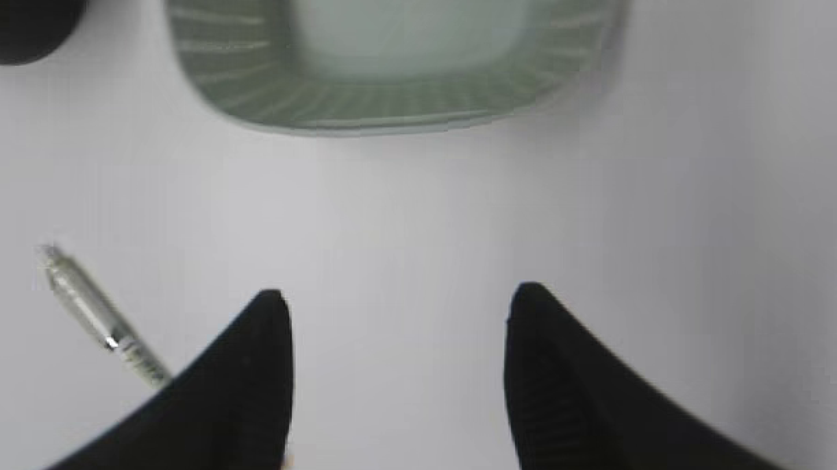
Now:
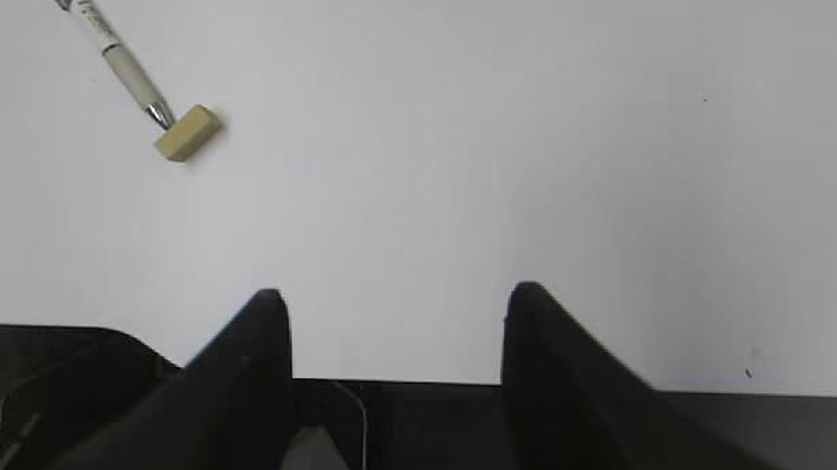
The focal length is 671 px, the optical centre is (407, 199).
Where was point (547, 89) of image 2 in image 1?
hidden
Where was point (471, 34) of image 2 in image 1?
hidden
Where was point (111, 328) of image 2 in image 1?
out of view
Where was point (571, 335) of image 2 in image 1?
on the gripper
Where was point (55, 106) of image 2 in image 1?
hidden
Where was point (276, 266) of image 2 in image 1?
out of view
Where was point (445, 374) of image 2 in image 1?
out of view
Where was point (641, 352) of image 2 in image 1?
out of view
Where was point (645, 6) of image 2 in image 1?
[769, 343]
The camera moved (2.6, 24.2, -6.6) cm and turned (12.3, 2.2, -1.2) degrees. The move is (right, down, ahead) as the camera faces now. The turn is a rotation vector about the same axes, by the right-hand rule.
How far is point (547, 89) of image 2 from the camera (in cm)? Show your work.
Same point in image 1: hidden, so can't triangulate
Depth ≈ 36.7 cm
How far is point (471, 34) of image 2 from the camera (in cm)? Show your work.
Same point in image 1: hidden, so can't triangulate
Depth ≈ 36.7 cm
